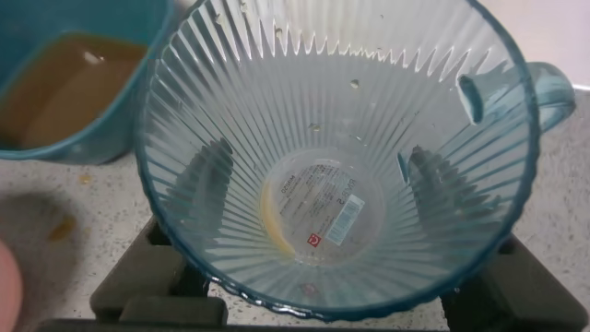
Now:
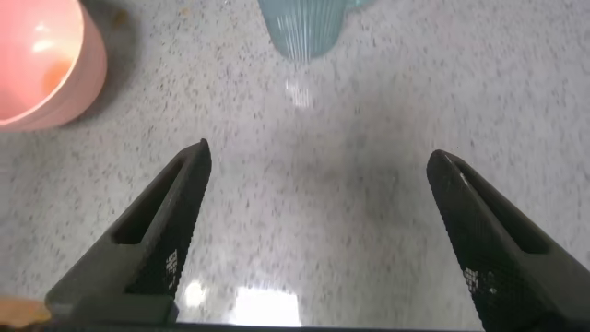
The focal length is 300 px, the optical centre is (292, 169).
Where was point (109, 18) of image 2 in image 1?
[50, 224]
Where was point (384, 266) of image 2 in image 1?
out of view
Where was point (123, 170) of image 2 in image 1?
out of view
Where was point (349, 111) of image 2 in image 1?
out of view
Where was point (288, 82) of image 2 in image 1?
out of view
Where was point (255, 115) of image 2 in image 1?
out of view
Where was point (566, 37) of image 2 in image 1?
out of view
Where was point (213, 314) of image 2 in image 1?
out of view
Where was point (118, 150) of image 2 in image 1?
out of view
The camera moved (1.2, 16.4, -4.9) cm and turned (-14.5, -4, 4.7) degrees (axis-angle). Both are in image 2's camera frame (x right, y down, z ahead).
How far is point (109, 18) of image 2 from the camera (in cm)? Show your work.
In image 1: (50, 224)
Lens distortion: small
Corrected for the turn = (50, 224) rotated by (14.5, 4, -4.7) degrees = (89, 164)
Shift in y = 164 - 18 = 146 px
Pixels from centre = 164 - 169 = -5 px
Depth = (focal length · move down - pixels from centre · move ahead) / shift = (300 · 16.4 - (-5) · (-4.9)) / 146 = (4920 - 24.5) / 146 = 4895.5 / 146 = 33.5 cm
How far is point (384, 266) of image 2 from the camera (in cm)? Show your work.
In image 1: out of view, so can't triangulate
Depth ≈ 26.3 cm
